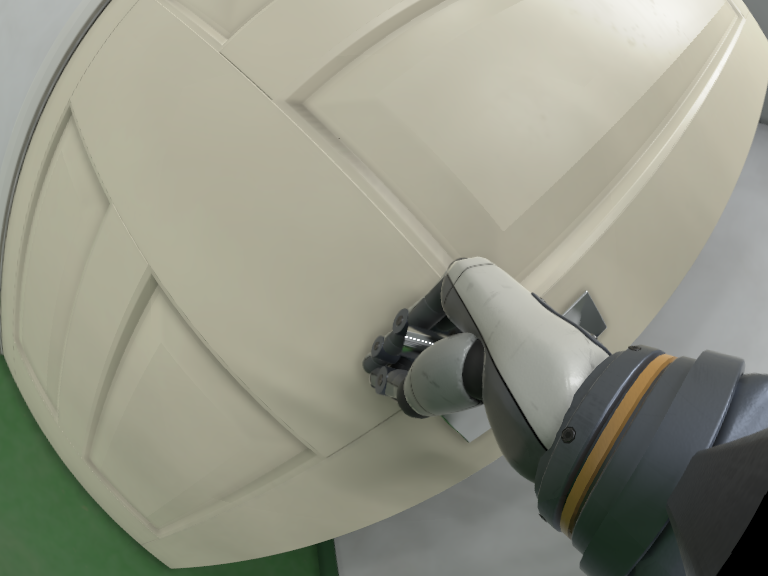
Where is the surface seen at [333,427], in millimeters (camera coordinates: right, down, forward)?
(-42, 116, 227)

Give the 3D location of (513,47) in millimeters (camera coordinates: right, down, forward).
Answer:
(101, -187, 162)

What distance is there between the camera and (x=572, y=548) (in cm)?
39.5

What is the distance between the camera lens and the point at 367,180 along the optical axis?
192 millimetres

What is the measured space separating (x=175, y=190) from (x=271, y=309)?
5.28 inches

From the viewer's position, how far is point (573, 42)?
0.505ft

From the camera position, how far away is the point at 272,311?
0.691ft

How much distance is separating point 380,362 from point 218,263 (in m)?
0.145

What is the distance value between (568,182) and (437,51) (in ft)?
0.453

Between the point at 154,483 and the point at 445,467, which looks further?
the point at 154,483

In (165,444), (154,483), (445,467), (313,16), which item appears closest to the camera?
(313,16)

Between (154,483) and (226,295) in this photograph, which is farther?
(154,483)

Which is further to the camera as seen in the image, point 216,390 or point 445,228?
point 216,390

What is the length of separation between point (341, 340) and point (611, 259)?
0.219m

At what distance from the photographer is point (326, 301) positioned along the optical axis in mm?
206

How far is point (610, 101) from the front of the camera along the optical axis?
6.40 inches

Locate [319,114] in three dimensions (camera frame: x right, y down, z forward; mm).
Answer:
(-48, -129, 192)

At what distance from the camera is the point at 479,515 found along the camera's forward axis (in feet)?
2.024

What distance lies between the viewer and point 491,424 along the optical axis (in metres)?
0.081

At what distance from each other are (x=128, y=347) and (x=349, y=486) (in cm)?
28.6

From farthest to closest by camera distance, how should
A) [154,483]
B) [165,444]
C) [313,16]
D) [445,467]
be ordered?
[154,483], [165,444], [445,467], [313,16]

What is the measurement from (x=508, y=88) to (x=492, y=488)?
87.5 centimetres

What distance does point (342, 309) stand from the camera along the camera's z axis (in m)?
0.207
